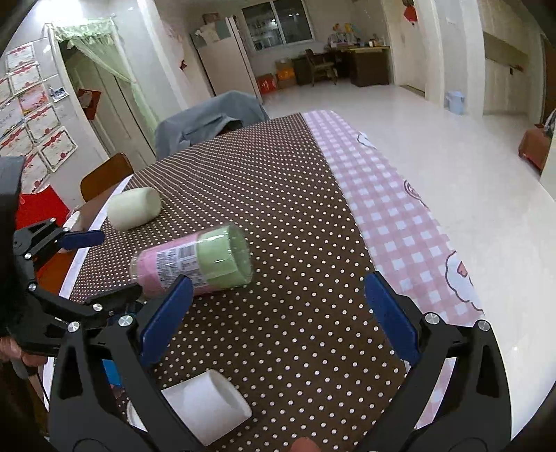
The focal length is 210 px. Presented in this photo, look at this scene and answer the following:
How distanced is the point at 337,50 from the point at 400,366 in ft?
14.581

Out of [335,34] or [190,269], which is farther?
[335,34]

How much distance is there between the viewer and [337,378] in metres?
0.132

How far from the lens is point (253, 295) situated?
8.32 inches

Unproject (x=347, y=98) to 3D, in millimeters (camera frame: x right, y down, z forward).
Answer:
(953, -1615, 2567)

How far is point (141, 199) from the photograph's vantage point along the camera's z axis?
0.330 m

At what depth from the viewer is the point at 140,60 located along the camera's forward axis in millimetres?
1383

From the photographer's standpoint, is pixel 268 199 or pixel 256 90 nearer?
pixel 268 199

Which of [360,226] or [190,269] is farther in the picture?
[360,226]

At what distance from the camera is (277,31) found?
3.254 m

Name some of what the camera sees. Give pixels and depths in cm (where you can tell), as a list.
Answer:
- grey jacket (209, 118): 76.2 cm
- pink checked cloth (400, 209): 23.6 cm
- wooden chair (104, 174): 74.9 cm
- white paper cup (209, 400)

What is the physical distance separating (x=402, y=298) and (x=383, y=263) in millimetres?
127

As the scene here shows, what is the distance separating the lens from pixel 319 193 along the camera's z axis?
0.953 ft

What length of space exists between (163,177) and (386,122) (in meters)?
2.133

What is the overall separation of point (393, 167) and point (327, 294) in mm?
223

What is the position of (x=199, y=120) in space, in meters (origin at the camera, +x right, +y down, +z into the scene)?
(-0.319, -0.380, 0.766)

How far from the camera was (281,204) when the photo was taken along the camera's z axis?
0.975 ft

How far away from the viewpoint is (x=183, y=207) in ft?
1.203
